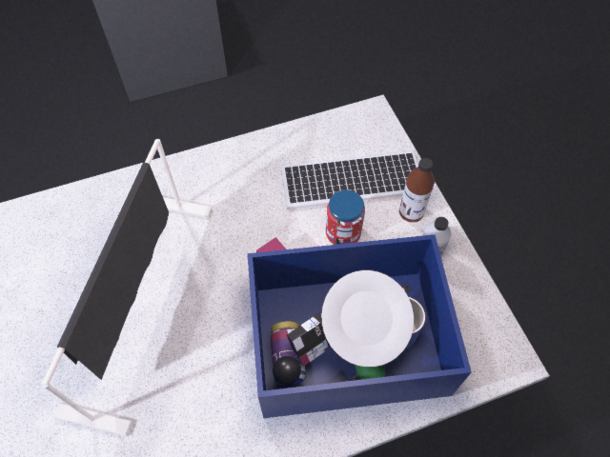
(1) Does the ball @ 286,370 appear closer to the camera than the jar @ 344,217 in this picture? (Y/N)
Solution: Y
(2) Looking at this photo, is pixel 277,292 farther from the camera than the box @ 309,340? (Y/N)
Solution: Y
(3) Estimate the true distance between pixel 277,292 and the box @ 309,340. (Unit: cm) A rough figure will do.
Solution: 21 centimetres
(4) For this image, determine the depth of the plate @ 367,318. (Unit: cm) A rough figure will do.
Solution: 120 centimetres
(5) Camera distance of pixel 285,310, in cm? A rough figure will do.
Solution: 133 centimetres
